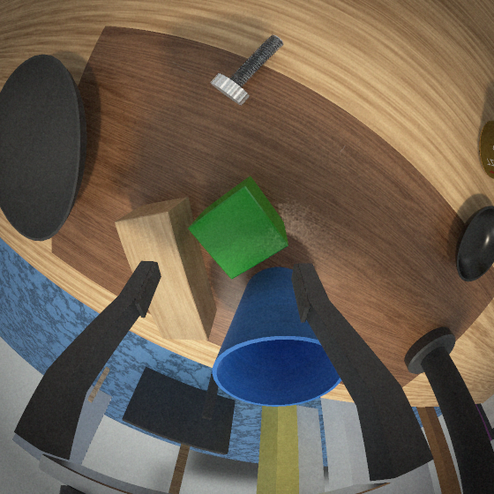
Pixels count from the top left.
**Question:** What's the remaining forward stroke to the bowl at 41,146 in inches? Roughly is fine.
**Answer:** 4 in.

**Question:** Relative to the gripper, how far over to the left or right is the bowl at 41,146 in inches? Roughly is fine.
**Answer:** Left by 9 in.

**Question:** Say whether the arm needs to shift left or right to align with the block at 178,264.
**Answer:** Left.

**Question:** Determine whether the bowl at 475,245 is positioned to the right of the gripper in the frame. (yes/no)
**Answer:** Yes.

**Question:** does the gripper need to shift left to line up with the bolt
(yes/no)
**Answer:** No.

